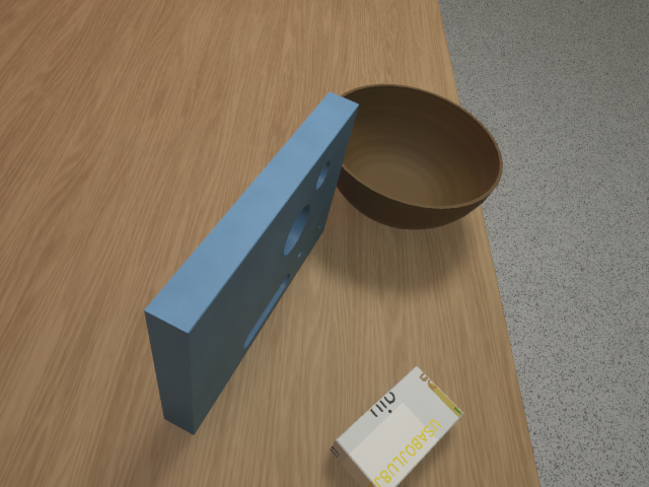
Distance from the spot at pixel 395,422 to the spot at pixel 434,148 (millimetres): 291 mm
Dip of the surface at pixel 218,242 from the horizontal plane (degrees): 0°
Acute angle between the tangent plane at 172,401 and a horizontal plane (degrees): 90°
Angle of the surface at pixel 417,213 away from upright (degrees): 9°
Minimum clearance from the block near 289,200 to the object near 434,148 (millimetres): 8 mm
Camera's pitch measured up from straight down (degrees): 40°
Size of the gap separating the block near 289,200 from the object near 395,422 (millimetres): 83 mm
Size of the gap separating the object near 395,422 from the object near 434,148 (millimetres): 118 mm
